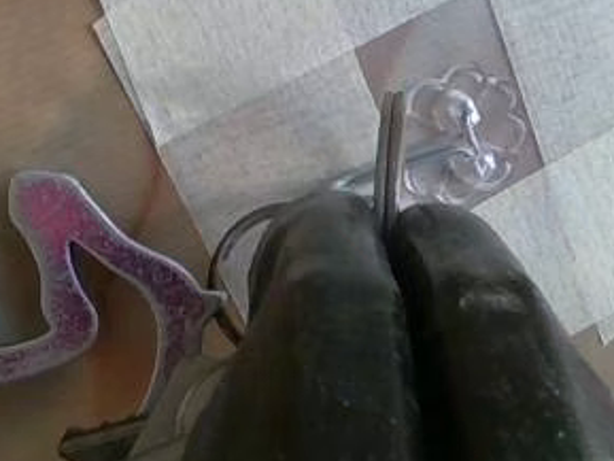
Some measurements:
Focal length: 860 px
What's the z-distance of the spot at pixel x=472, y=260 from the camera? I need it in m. 0.076
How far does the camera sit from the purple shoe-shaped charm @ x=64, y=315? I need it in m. 0.128
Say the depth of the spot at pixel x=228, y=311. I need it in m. 0.134
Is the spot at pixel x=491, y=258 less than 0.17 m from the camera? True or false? true
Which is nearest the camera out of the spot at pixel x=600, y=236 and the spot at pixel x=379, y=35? spot at pixel x=379, y=35
